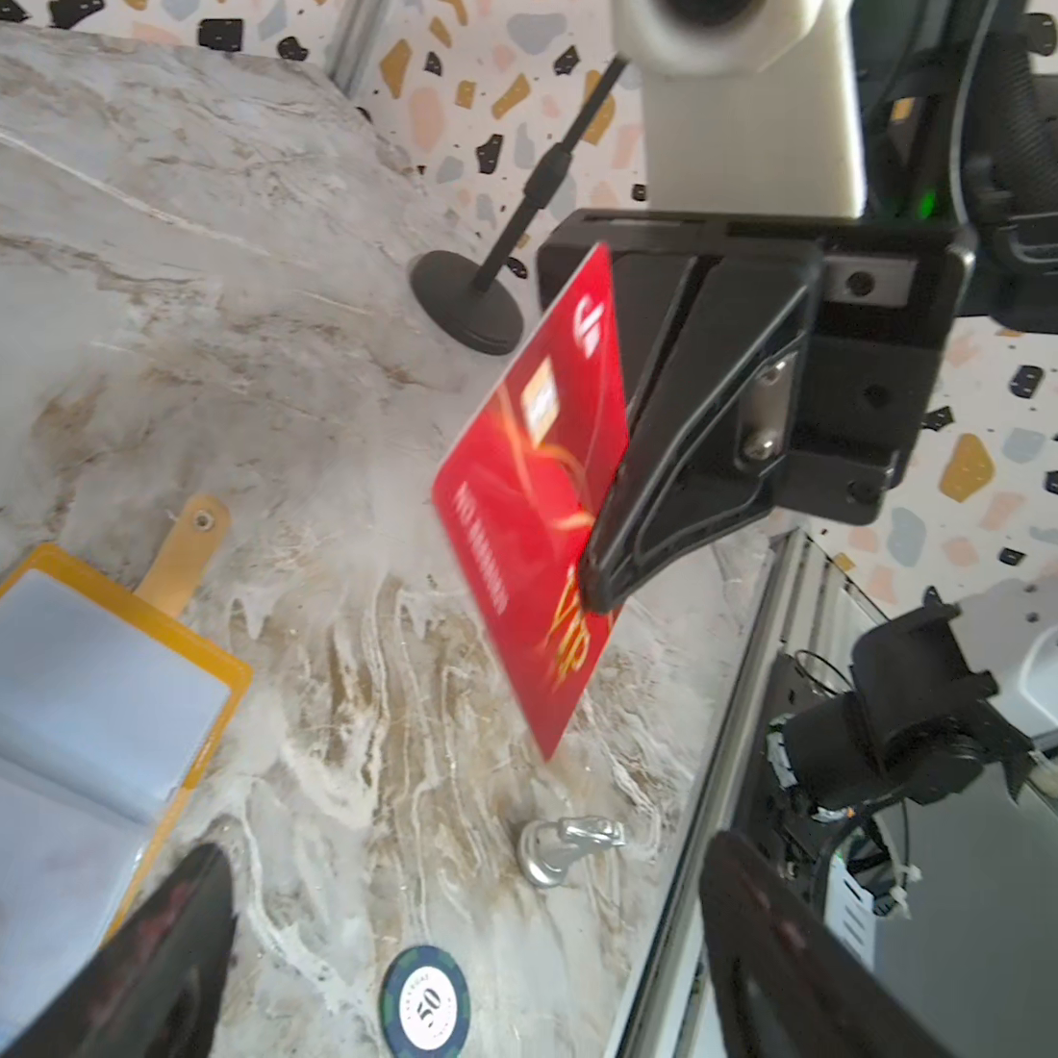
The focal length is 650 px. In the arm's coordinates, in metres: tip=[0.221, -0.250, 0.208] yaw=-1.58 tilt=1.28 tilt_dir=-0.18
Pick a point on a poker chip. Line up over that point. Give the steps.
Poker chip: pixel (426, 1003)
Spot straight below the gripper: below the image
Gap right in the image: about 0.096 m
Gap up in the image: about 0.021 m
Image right, in the arm's axes = (cos(yaw), sin(yaw)) = (cos(-1.58), sin(-1.58)) = (-0.009, -1.000)
Image up, in the arm's axes = (-sin(yaw), cos(yaw)) = (1.000, -0.009)
Move = gap right * image right + gap up * image up = 0.096 * (-0.009, -1.000) + 0.021 * (1.000, -0.009) = (0.020, -0.096) m
Goal = tip + move = (0.221, -0.250) + (0.020, -0.096) = (0.241, -0.346) m
Length of the move = sqrt(0.020^2 + (-0.096)^2) = 0.098 m
Lined up before moving (within 0.02 m)? 0.098 >= 0.02, so no
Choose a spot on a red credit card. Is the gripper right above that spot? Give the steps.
Red credit card: pixel (532, 503)
Spot straight below the gripper: below the image
Gap right in the image: about -0.001 m
Gap up in the image: about 0.047 m
Image right, in the arm's axes = (cos(yaw), sin(yaw)) = (cos(-1.58), sin(-1.58)) = (-0.009, -1.000)
Image up, in the arm's axes = (-sin(yaw), cos(yaw)) = (1.000, -0.009)
Move = gap right * image right + gap up * image up = -0.001 * (-0.009, -1.000) + 0.047 * (1.000, -0.009) = (0.047, 0.001) m
Goal = tip + move = (0.221, -0.250) + (0.047, 0.001) = (0.268, -0.249) m
Length of the move = sqrt(0.047^2 + 0.001^2) = 0.047 m
Lined up (within 0.02 m)? 0.047 >= 0.02, so no
